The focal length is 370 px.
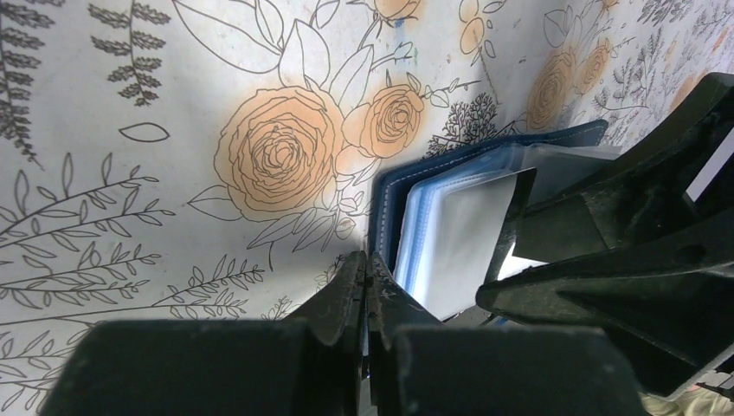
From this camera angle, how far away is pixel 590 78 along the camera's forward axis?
8.18 inches

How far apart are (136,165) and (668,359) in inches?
7.56

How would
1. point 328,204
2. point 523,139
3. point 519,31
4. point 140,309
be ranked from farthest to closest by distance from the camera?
point 523,139 > point 519,31 > point 328,204 > point 140,309

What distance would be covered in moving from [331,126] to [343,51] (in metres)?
0.022

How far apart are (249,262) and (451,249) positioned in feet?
0.294

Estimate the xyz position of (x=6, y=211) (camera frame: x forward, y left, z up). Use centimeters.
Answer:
(7.3, 7.1, 0.0)

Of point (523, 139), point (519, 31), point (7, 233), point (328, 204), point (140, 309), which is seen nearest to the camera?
point (7, 233)

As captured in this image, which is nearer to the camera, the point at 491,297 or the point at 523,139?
the point at 491,297

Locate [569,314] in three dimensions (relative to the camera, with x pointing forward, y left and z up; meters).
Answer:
(0.153, -0.083, -0.042)

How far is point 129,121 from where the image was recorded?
7.9cm

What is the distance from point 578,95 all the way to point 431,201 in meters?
0.130

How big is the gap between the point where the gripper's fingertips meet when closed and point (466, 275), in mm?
63

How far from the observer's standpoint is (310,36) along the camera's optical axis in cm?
9.4

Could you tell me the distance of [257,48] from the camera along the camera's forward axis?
8.8cm

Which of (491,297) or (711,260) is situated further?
(491,297)

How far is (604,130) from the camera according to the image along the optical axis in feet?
0.825

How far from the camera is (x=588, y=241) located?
184mm

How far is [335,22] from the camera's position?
97mm

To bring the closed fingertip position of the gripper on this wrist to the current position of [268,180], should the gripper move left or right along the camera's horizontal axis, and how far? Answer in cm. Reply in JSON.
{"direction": "left", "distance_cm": 2.7}

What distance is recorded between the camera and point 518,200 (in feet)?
0.582

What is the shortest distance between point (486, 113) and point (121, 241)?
0.463 feet

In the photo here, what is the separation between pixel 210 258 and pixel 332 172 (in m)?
0.045

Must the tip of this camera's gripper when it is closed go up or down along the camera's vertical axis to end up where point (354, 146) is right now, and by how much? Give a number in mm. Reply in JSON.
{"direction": "up", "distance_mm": 40}

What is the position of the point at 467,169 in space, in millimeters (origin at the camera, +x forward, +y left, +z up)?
(153, -41, 17)

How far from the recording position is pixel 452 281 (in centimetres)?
18.0

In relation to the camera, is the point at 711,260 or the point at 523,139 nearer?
the point at 711,260

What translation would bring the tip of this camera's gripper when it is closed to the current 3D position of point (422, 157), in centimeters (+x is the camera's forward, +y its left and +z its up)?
(-0.2, -2.3, 4.0)
